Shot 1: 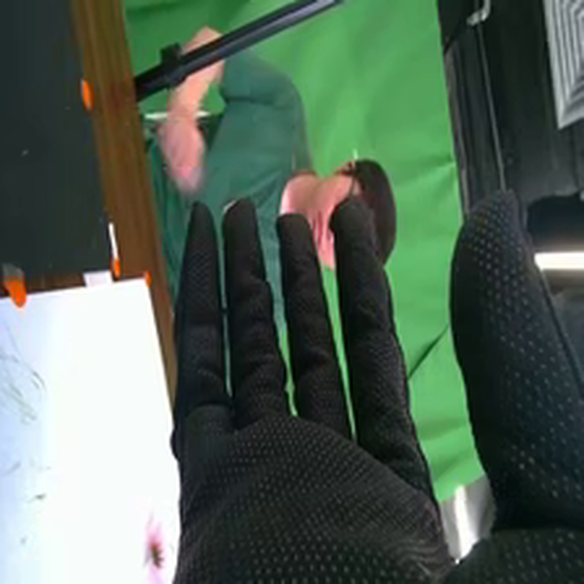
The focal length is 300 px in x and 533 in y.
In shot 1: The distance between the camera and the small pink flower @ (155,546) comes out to 325 mm.
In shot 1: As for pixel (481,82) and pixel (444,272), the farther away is pixel (481,82).
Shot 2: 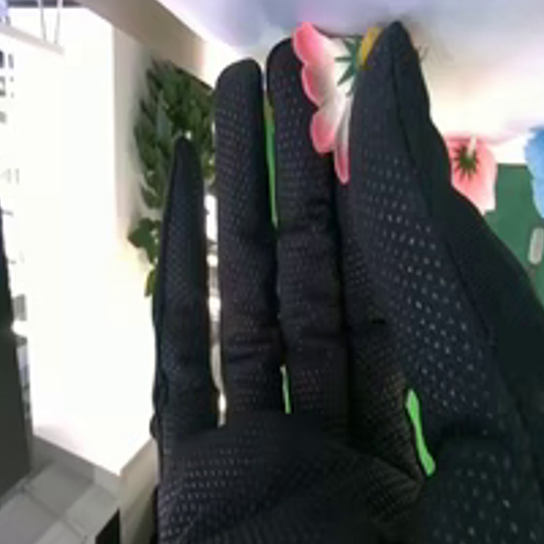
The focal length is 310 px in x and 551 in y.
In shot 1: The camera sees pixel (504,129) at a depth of 2176 mm.
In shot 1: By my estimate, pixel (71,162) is 291 mm from the camera.
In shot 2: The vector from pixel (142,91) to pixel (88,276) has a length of 1047 mm.
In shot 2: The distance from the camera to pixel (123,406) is 2916 mm.
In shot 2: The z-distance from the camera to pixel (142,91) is 2710 mm.
